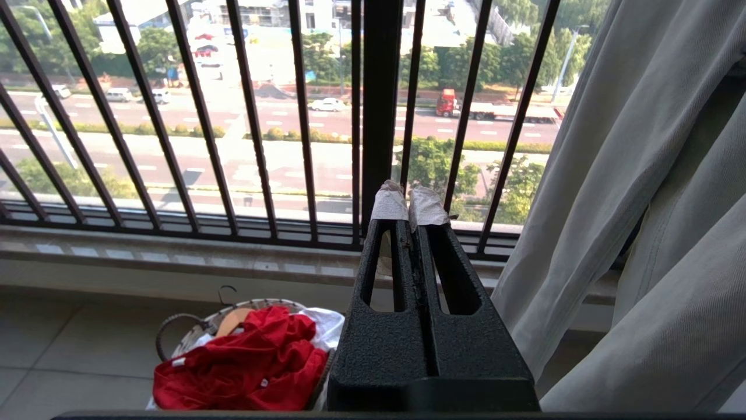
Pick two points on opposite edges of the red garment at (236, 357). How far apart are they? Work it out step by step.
Real size ≈ 27.5 cm
Endpoints: (179, 357), (326, 358)
Size in pixels = √((326 − 179)² + (358 − 357)²) = 147 px
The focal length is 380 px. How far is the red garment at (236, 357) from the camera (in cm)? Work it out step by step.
Distance from the camera = focal length × real size / size in pixels = 380 × 27.5 / 147 = 71.1 cm
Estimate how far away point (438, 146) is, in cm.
98.9
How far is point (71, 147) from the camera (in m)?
1.14
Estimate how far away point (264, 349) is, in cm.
70.9
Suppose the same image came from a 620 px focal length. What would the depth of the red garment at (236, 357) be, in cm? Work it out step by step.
Distance from the camera = focal length × real size / size in pixels = 620 × 27.5 / 147 = 116.0 cm
